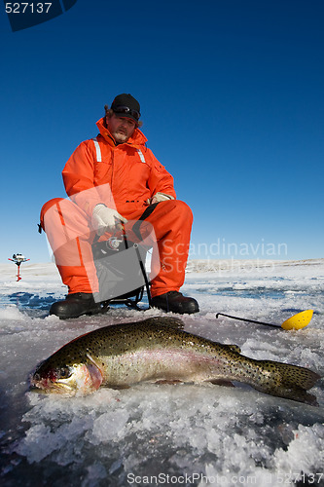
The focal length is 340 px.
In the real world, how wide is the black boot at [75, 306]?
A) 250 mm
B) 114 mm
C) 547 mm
B) 114 mm
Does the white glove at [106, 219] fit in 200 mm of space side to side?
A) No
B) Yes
B) Yes
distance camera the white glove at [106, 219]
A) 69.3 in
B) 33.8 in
A) 69.3 in
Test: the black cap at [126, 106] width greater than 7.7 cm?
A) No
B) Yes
B) Yes
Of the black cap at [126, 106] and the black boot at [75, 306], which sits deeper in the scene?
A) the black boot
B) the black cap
B) the black cap
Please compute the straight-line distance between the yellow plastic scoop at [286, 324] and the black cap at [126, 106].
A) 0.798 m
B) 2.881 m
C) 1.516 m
C) 1.516 m
